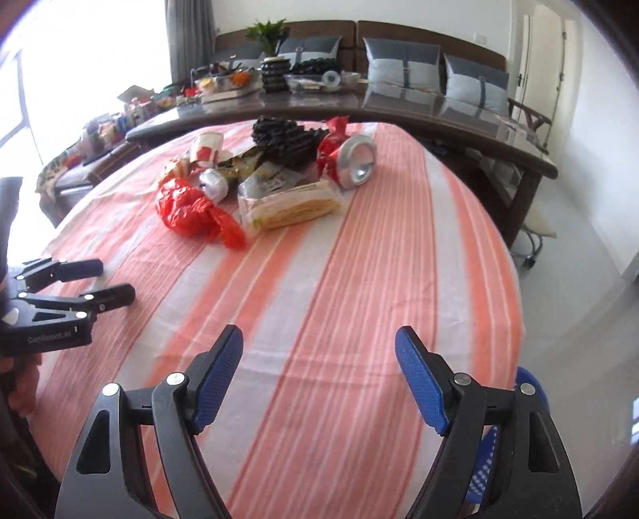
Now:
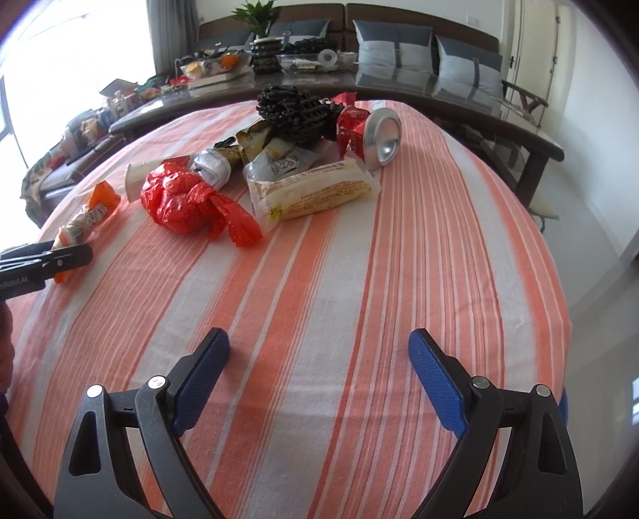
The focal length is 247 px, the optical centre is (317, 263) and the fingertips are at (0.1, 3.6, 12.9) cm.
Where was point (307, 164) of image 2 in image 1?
[292, 183]
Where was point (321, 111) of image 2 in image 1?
[305, 138]
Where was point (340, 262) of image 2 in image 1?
[304, 264]
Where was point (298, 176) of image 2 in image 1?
[277, 195]
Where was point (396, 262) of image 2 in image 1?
[349, 265]
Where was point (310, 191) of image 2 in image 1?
[285, 207]
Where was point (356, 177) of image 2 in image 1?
[326, 196]
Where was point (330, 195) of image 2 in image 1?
[303, 210]
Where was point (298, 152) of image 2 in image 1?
[285, 173]
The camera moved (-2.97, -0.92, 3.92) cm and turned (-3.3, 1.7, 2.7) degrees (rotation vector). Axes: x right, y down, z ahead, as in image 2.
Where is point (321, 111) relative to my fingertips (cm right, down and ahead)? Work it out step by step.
Match in image 1: (305, 138)
Lens distortion: too large to triangulate
Depth by eye ≈ 18.5 cm
Right of the camera ≈ 0.3 cm
Down from the camera ≈ -13.3 cm
From the fingertips = (right, down, depth) − fingertips = (0.3, -13.3, 18.5) − (0.1, 3.6, 12.9) = (0.2, -16.9, 5.6) cm
Would closing now pinch that exact spot? no
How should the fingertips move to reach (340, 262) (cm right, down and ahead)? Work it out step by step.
Match in image 1: (304, 264)
Lens distortion: small
Without the rotation = (304, 264) rotated by (3.3, -1.7, -2.7) degrees = (296, 251)
Disparity in x = 296 − 340 = -44 px
Pixels from centre = 296 − 317 = -21 px
Depth = (focal length × move right − pixels from centre × move ahead) / disparity = (247 × (-2.97) − (-21) × 3.92) / (-44) = (-733.59 − (-82.32)) / (-44) = -651.27 / (-44) = 14.8 cm
Right of the camera = (x − centre x) × depth / focal length = (340 − 317) × 14.8 / 247 = 1.4 cm
Down from the camera = (y − centre y) × depth / focal length = (262 − 263) × 14.8 / 247 = -0.1 cm
From the fingertips = (right, down, depth) − fingertips = (1.4, -0.1, 14.8) − (0.1, 3.6, 12.9) = (1.3, -3.7, 1.9) cm
Would closing now pinch that exact spot? no
